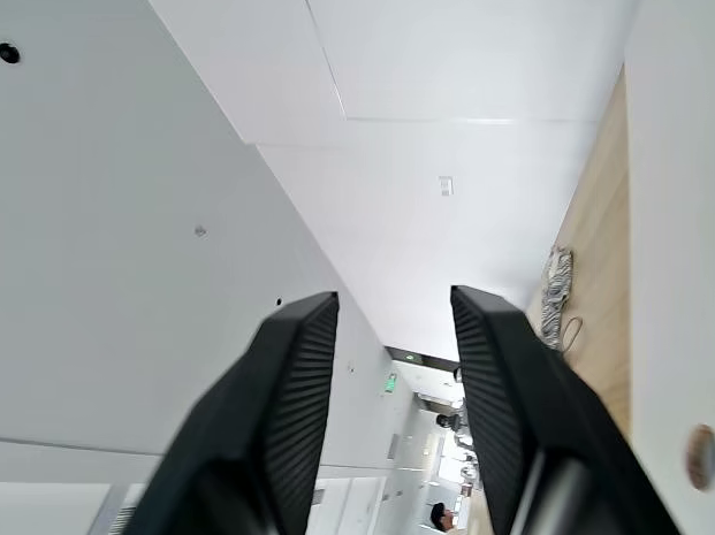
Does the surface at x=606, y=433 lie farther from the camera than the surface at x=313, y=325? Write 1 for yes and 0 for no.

0

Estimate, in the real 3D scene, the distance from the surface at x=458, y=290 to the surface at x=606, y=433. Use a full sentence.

The straight-line distance between the surface at x=458, y=290 and the surface at x=606, y=433 is 4.5 centimetres.

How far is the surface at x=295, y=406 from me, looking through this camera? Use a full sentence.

The surface at x=295, y=406 appears at a camera distance of 6.6 centimetres.

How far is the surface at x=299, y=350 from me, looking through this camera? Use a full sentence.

The z-distance from the camera to the surface at x=299, y=350 is 6.9 centimetres.

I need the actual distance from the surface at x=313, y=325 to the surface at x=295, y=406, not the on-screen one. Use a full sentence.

Taking depth into account, the surface at x=313, y=325 and the surface at x=295, y=406 are 1.8 centimetres apart.

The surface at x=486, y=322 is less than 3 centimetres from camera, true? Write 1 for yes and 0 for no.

0

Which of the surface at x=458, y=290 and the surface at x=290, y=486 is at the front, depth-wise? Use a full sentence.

Between the surface at x=290, y=486 and the surface at x=458, y=290, the nearer to the camera turns out to be the surface at x=290, y=486.

